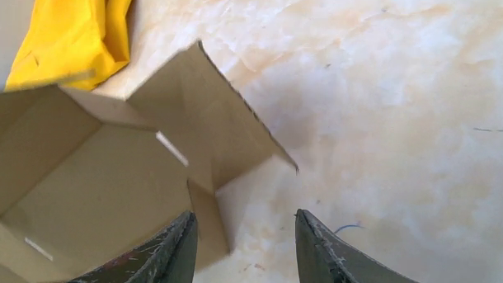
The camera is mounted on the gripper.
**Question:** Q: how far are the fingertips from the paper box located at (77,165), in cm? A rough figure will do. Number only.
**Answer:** 17

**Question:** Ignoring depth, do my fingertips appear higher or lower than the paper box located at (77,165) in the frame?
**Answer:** lower

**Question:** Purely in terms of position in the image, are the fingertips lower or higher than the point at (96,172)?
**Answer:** lower

